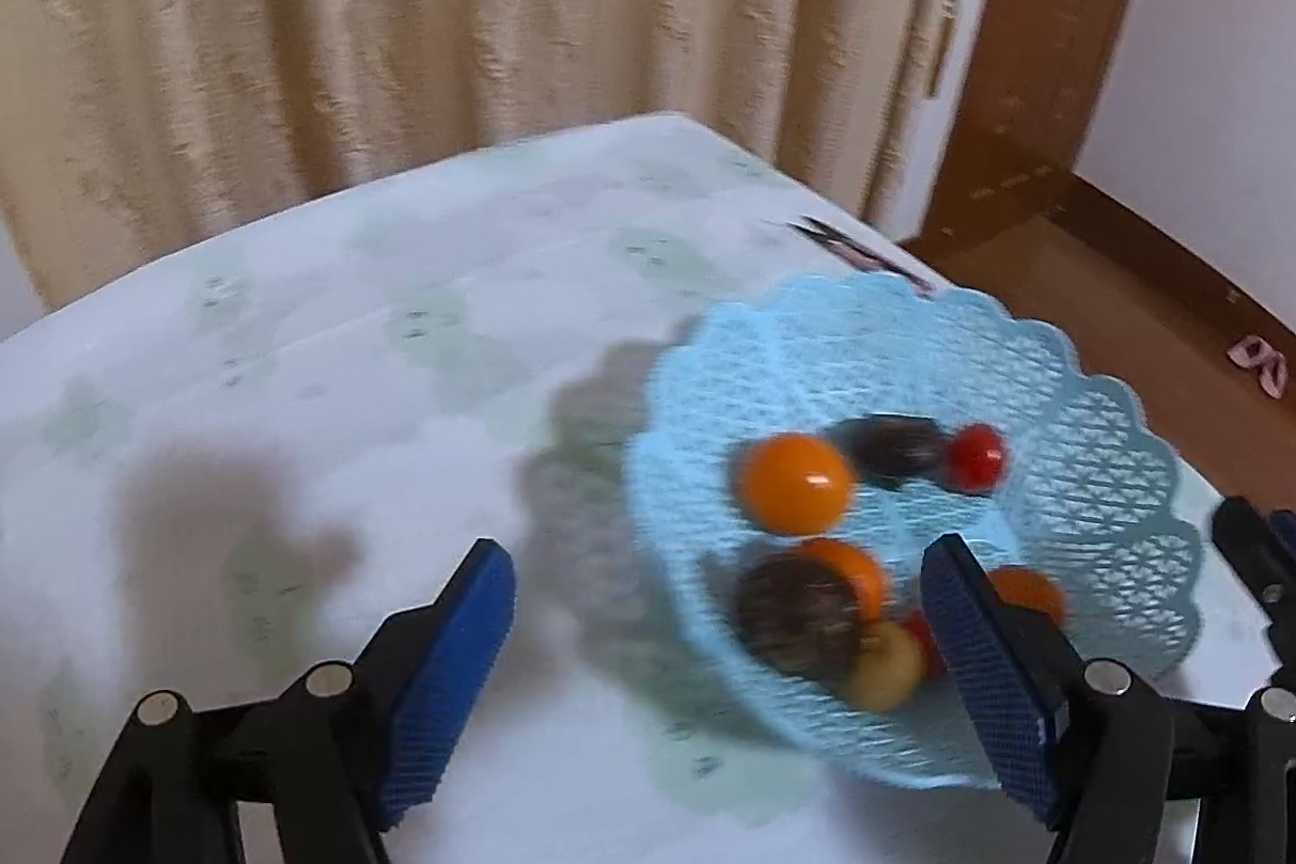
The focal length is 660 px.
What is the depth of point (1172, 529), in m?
0.205
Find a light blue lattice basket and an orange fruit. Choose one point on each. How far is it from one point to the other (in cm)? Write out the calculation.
Light blue lattice basket: at (822, 354), depth ≈ 28.6 cm
Orange fruit: at (792, 478), depth ≈ 23.0 cm
Gap in the image plane ≈ 5.0 cm
Depth gap = 28.6 − 23.0 = 5.6 cm
Total distance = √(gap in the image plane² + depth gap²) = √(5.0² + 5.6²) = 7.5 cm
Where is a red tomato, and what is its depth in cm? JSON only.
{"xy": [977, 459], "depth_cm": 25.7}
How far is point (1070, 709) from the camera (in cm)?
6.6
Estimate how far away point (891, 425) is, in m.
0.257
